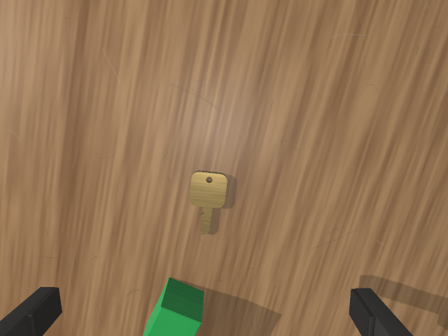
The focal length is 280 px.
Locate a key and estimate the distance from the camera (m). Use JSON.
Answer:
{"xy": [207, 194], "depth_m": 0.180}

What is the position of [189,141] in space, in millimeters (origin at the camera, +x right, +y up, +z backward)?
(-22, 16, -177)

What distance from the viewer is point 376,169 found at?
0.184 m

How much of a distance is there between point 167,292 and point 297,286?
0.295ft

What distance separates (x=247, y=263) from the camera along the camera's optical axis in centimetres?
19.5

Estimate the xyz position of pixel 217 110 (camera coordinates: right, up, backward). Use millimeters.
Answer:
(-4, 36, -174)

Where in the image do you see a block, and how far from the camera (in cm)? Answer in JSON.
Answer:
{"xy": [176, 311], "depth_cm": 16.8}

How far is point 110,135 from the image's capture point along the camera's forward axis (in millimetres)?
176

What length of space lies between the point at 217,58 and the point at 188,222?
0.345 ft

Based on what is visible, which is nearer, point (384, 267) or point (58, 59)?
point (58, 59)

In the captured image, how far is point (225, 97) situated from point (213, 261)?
11.0 cm

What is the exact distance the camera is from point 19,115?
172mm

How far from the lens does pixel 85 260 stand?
0.629 ft

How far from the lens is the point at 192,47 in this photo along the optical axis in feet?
0.546

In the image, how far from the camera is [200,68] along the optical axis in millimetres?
169

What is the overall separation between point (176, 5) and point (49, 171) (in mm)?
127

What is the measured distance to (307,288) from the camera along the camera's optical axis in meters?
0.200

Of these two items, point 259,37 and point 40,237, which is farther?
point 40,237
